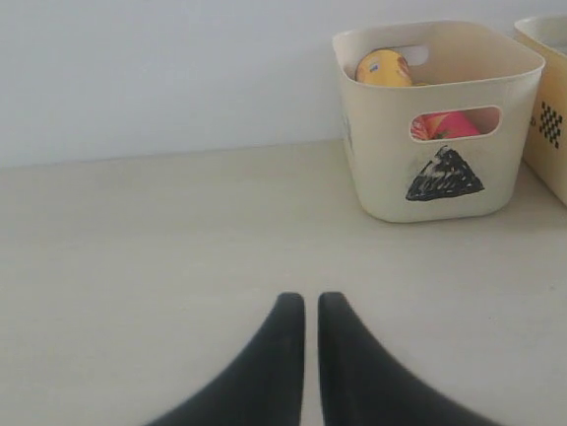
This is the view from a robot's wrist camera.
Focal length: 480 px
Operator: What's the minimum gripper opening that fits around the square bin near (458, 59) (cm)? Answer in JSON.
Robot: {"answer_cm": 16.6}
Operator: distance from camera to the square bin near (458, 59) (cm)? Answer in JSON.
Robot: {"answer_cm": 60.0}
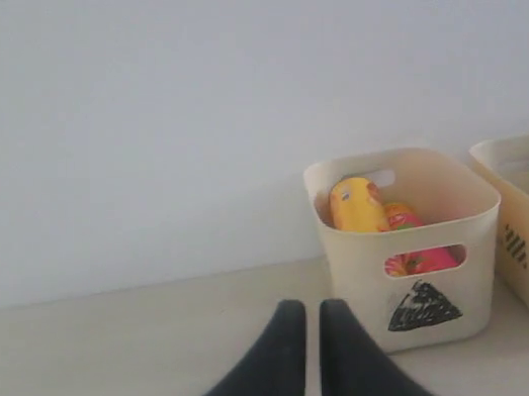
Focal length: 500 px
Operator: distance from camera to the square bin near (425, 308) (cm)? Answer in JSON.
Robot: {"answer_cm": 47.7}
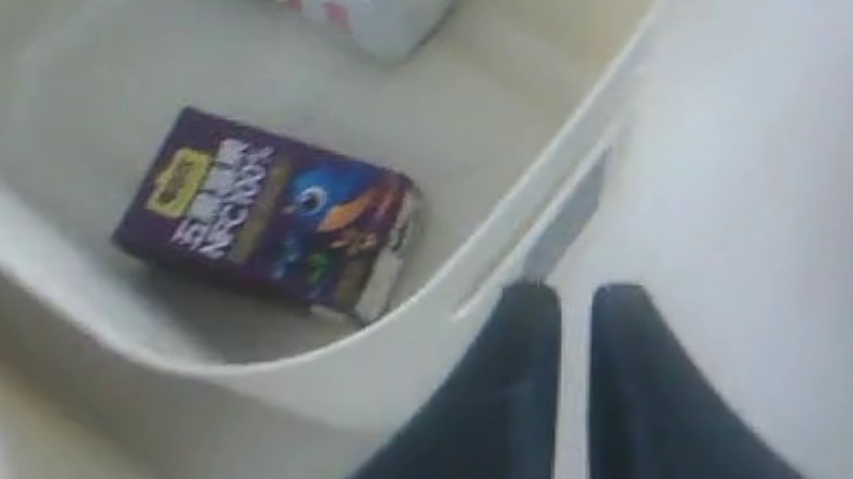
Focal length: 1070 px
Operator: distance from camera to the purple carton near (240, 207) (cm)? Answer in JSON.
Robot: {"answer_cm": 34.8}
